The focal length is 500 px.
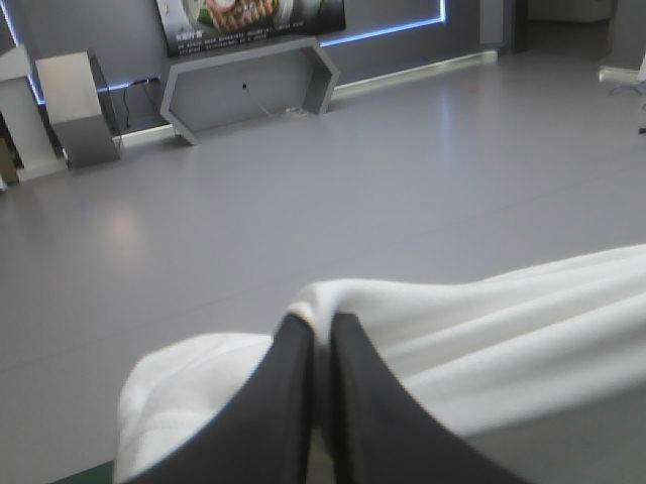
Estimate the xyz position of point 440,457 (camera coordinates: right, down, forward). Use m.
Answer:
(0.015, 0.030, 0.064)

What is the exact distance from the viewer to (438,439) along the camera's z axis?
0.068 meters

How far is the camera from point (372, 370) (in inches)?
3.50

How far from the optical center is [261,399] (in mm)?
79

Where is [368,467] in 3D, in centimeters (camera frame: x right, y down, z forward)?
(0.6, 3.0, 6.1)

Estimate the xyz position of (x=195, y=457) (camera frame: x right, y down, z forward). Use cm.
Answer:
(-1.6, 3.0, 6.4)

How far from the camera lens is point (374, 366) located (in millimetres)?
90

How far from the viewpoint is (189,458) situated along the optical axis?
63 millimetres

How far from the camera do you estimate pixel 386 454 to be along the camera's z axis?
0.064 m

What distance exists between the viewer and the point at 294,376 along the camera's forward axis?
3.41 inches

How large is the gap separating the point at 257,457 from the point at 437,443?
2.4 centimetres

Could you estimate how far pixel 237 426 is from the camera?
0.072 m

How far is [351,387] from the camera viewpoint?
8.3 centimetres
